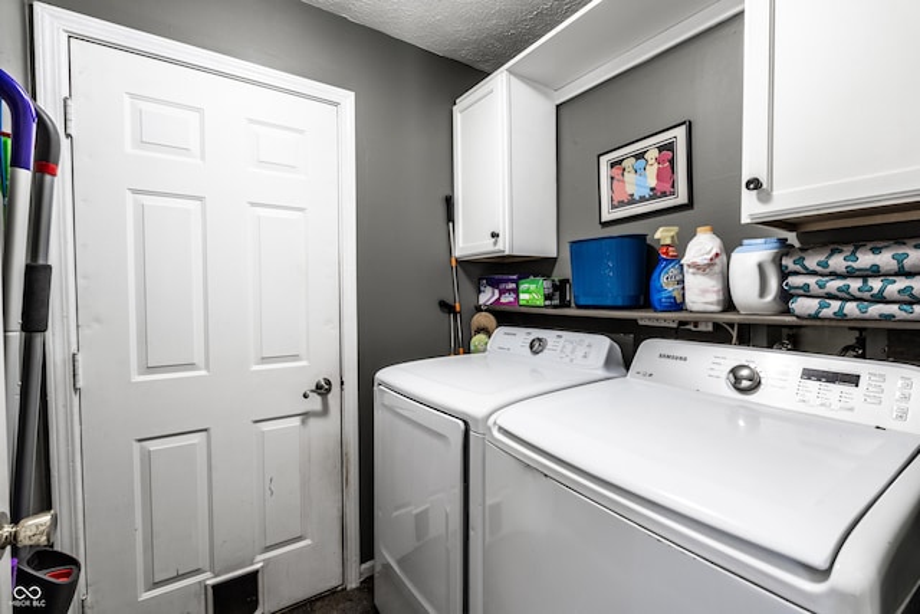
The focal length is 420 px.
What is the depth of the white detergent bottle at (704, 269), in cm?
134.0
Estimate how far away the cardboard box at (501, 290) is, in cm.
221.1
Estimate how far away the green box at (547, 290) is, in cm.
194.9
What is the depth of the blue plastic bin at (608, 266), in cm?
161.6
